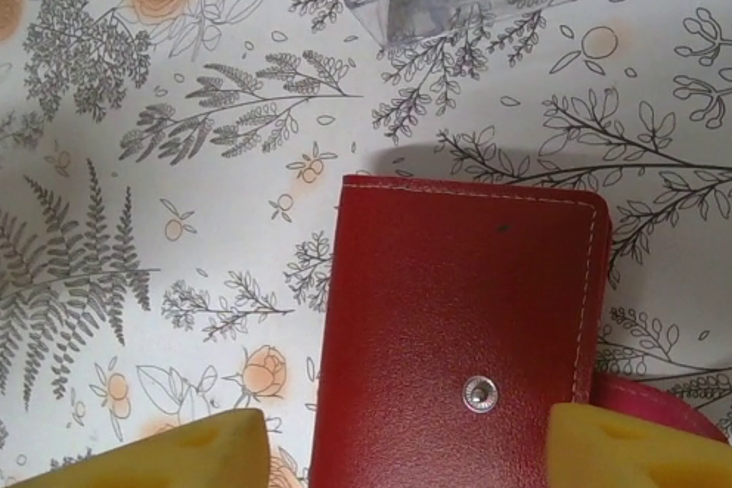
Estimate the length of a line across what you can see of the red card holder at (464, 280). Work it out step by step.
Real size ≈ 7.0 cm
Opposite edges: (322, 362), (589, 392)
Size in the image = √((589 - 322)² + (392 - 362)²) = 269 px
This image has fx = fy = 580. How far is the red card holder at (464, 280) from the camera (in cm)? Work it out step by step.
Depth = focal length × real size / size in the image = 580 × 7.0 / 269 = 15.1 cm
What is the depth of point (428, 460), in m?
0.143
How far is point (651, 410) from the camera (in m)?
0.129
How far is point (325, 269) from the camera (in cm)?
18.5
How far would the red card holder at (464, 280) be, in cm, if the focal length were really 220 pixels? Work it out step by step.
Depth = focal length × real size / size in the image = 220 × 7.0 / 269 = 5.7 cm
